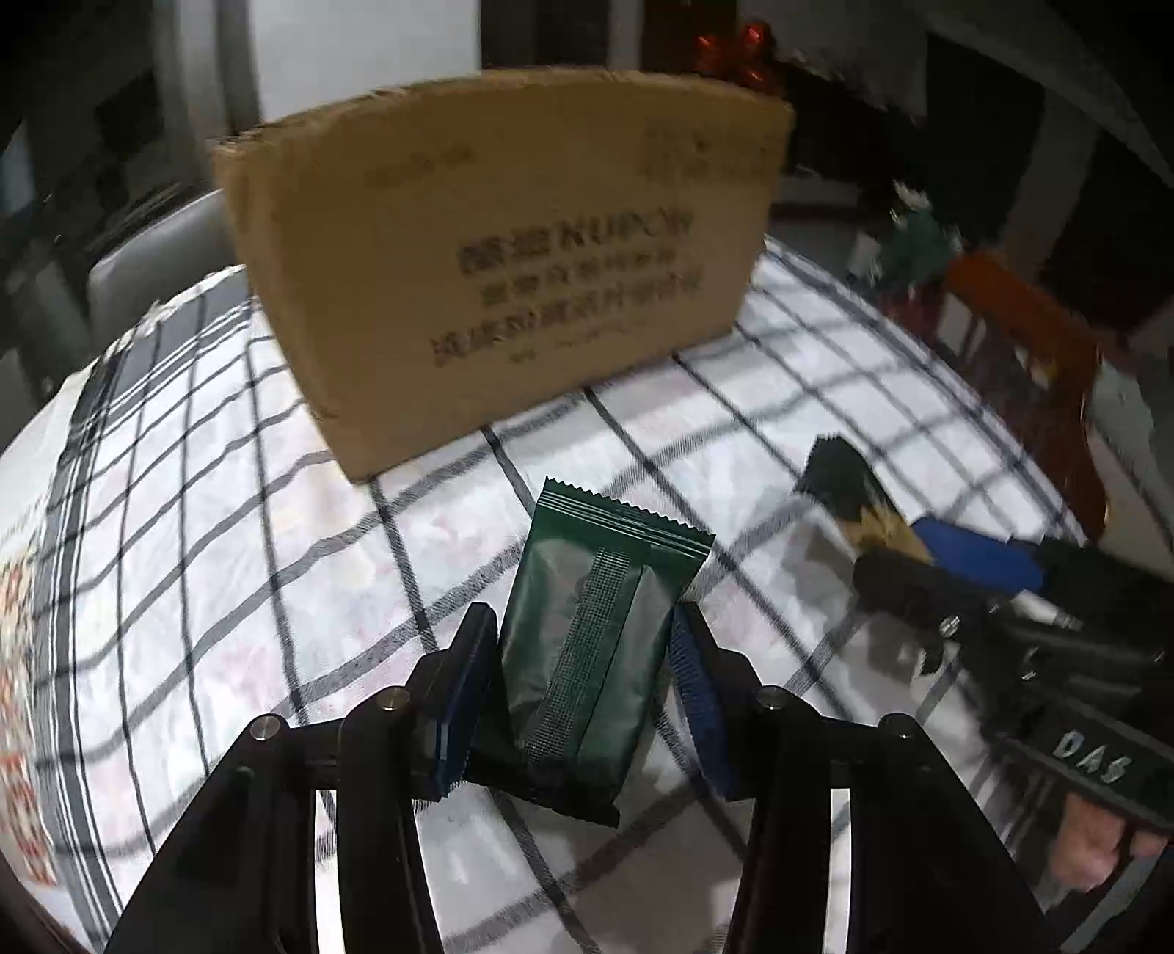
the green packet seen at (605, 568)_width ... 4.2 cm
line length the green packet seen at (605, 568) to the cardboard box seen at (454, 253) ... 10.9 cm
